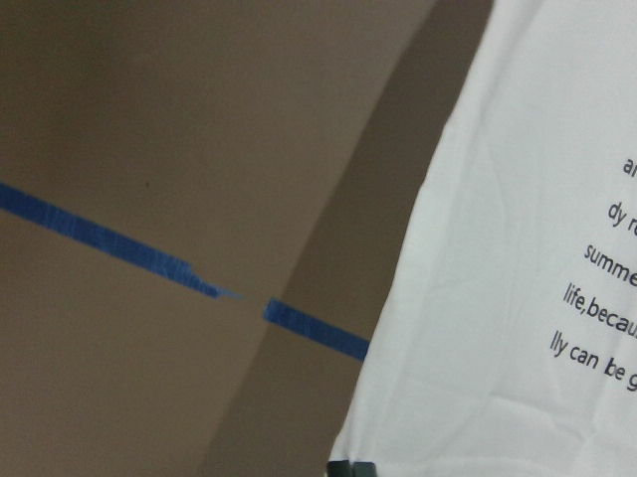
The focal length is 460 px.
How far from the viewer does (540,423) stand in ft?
0.732

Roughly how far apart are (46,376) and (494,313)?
198mm

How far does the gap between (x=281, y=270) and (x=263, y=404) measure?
0.202 ft

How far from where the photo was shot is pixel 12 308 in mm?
190

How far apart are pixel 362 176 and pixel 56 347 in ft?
0.490

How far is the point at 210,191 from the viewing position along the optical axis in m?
0.197

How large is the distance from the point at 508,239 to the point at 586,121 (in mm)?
67

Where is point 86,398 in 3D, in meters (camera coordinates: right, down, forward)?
(-0.100, 0.068, 0.197)

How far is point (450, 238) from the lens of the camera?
20.4 centimetres

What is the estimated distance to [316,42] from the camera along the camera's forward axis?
19.8 cm

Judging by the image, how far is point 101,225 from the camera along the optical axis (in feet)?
0.629

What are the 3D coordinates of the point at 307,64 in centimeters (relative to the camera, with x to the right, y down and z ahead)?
(-0.5, -7.6, 19.8)

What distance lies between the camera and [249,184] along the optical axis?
19.9cm

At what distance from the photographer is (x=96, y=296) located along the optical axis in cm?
19.4

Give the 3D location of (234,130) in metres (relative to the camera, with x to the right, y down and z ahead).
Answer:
(-0.036, -0.047, 0.196)

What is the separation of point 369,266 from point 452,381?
2.51 inches

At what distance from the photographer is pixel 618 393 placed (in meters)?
0.231

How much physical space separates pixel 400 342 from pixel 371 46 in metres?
0.129
